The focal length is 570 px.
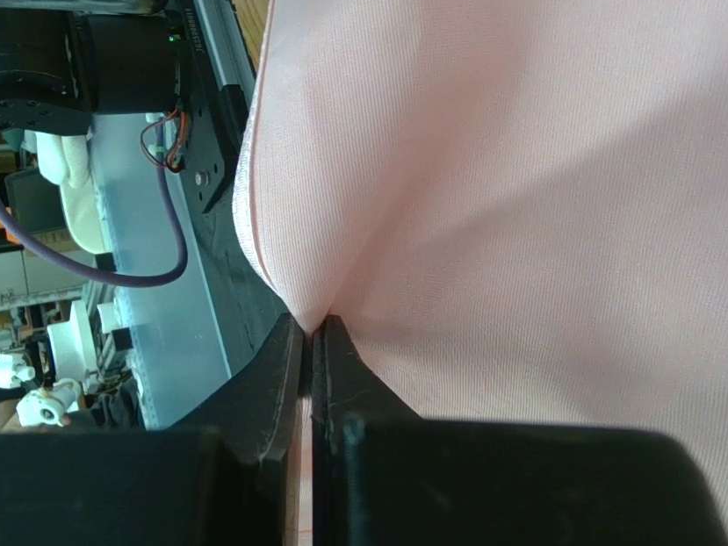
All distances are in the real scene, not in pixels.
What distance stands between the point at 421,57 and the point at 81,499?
0.425 feet

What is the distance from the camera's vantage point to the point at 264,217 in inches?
5.06

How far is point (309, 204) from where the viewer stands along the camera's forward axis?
0.129 m

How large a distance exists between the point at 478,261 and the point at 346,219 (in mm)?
40

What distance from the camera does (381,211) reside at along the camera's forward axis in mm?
144

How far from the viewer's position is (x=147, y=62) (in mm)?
339

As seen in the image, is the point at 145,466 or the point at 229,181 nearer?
the point at 145,466

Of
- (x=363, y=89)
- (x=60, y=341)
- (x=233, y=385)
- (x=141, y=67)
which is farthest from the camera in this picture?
(x=60, y=341)

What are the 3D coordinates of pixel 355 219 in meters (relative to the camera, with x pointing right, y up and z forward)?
(-0.002, 0.013, 0.137)

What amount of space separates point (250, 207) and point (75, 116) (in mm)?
252

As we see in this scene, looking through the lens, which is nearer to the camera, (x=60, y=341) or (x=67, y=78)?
(x=67, y=78)

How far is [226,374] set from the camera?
411 mm

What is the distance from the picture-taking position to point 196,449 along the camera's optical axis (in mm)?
33

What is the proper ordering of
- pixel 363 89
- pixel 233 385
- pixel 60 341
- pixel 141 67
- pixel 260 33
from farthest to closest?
pixel 60 341 > pixel 141 67 > pixel 260 33 > pixel 363 89 > pixel 233 385

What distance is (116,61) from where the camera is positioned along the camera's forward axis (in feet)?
1.075

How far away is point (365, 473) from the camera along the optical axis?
1.32 inches

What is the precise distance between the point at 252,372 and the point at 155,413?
63.3 cm

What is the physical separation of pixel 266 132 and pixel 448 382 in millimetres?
80

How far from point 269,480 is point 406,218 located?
0.111 metres

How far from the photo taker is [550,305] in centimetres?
15.0

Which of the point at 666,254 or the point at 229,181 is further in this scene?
the point at 229,181

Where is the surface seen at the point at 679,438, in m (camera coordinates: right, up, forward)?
(0.073, -0.038, 0.140)

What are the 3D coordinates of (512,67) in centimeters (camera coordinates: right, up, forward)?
(3.8, 5.3, 14.8)
